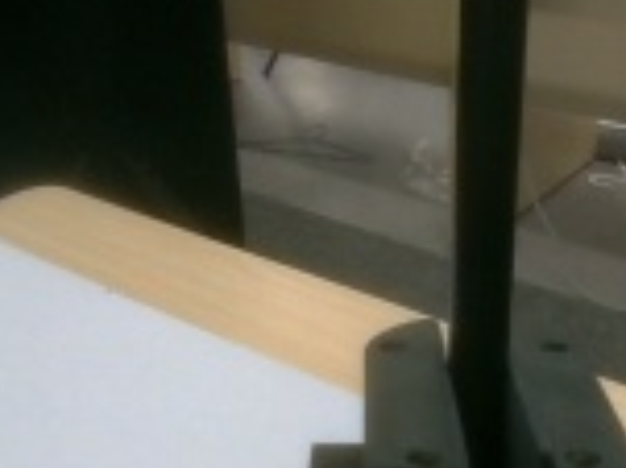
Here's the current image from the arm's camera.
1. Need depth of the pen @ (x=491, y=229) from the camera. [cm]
around 8.9 centimeters
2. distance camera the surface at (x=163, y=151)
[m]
around 1.439 meters
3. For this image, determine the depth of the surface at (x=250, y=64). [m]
around 2.826 meters
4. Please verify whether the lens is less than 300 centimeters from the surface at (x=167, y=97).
yes
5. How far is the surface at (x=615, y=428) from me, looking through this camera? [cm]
around 8.0 centimeters
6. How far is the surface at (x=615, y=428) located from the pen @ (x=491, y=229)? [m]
around 0.023 meters
